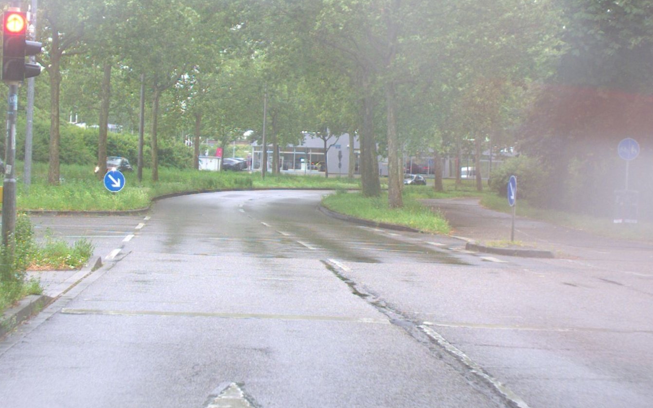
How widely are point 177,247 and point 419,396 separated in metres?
17.6

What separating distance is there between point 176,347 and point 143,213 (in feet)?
100

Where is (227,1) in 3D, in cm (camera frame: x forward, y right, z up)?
(5569, -331, 673)

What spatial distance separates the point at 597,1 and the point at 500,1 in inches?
174

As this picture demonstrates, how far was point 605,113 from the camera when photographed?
186 feet

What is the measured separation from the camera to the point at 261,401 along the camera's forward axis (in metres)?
10.8

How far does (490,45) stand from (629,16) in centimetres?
490

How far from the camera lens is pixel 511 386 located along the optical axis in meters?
12.0

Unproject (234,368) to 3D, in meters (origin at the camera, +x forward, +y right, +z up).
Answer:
(12.40, -0.68, -1.21)

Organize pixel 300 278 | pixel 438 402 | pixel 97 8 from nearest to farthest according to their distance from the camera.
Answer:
pixel 438 402 → pixel 300 278 → pixel 97 8

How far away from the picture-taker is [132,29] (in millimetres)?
50629

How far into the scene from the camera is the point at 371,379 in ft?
39.5

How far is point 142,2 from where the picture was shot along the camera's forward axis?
5241cm

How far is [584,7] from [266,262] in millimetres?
33264

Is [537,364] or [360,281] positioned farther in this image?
[360,281]

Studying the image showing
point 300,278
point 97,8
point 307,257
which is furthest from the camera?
point 97,8

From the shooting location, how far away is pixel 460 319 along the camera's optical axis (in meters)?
17.6

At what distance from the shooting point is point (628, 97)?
183 ft

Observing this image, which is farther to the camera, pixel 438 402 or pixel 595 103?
pixel 595 103

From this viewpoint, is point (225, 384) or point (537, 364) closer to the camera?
point (225, 384)

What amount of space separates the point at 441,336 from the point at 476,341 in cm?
33

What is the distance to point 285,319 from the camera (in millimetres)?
16342

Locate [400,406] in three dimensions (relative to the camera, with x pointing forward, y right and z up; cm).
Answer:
(1080, 48, -130)
